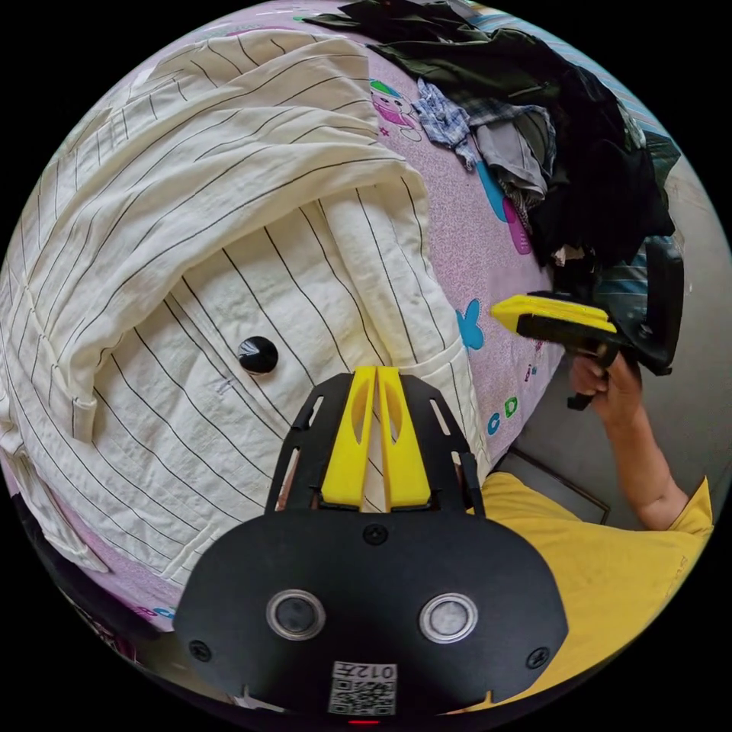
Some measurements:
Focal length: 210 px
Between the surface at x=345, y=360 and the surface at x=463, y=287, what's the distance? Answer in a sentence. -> Measured in 3D, the distance from the surface at x=345, y=360 to the surface at x=463, y=287 is 172 millimetres.
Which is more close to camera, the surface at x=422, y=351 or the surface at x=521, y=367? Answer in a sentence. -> Of the surface at x=422, y=351 and the surface at x=521, y=367, the one in front from the camera's view is the surface at x=422, y=351.
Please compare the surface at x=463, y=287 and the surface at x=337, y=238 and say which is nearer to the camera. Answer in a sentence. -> Measured from the camera, the closer of the surface at x=463, y=287 and the surface at x=337, y=238 is the surface at x=337, y=238.
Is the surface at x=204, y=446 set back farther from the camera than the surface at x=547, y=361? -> No.
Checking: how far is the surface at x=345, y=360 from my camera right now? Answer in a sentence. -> Looking through the camera, the surface at x=345, y=360 is about 156 millimetres away.
